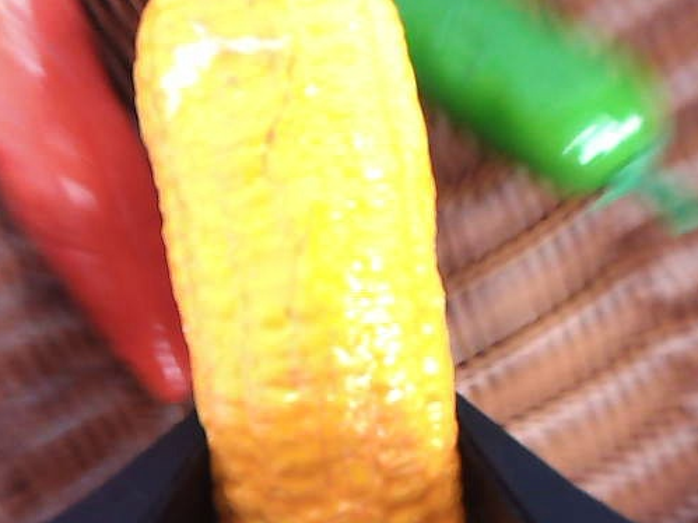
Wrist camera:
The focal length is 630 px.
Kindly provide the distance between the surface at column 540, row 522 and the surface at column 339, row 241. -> 4.2 centimetres
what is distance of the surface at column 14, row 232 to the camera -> 14.5 centimetres
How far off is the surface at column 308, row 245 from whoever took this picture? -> 8.0 centimetres
